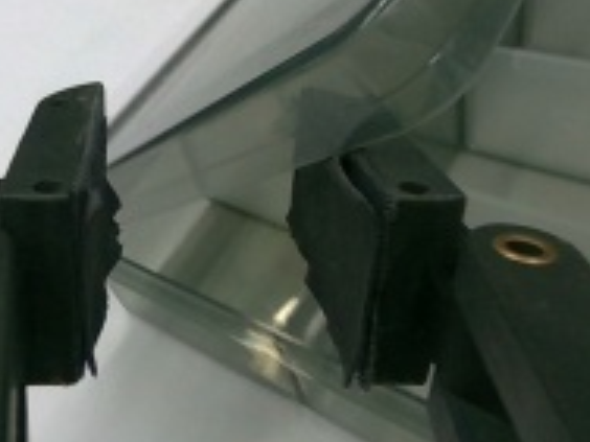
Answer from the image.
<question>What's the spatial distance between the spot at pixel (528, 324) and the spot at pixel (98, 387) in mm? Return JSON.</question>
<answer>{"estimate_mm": 145}</answer>
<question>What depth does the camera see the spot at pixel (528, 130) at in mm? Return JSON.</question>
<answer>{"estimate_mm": 201}</answer>
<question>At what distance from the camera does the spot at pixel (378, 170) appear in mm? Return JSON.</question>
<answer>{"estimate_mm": 88}</answer>
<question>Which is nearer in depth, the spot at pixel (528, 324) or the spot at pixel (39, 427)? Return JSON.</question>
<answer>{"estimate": "spot at pixel (528, 324)"}</answer>
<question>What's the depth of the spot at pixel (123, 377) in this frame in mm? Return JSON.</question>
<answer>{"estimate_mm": 187}</answer>
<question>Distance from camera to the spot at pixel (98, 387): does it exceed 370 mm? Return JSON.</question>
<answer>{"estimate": false}</answer>
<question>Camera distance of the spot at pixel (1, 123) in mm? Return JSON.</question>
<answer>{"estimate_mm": 267}</answer>
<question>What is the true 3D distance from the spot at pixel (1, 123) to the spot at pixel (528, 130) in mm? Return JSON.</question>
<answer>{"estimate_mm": 197}</answer>
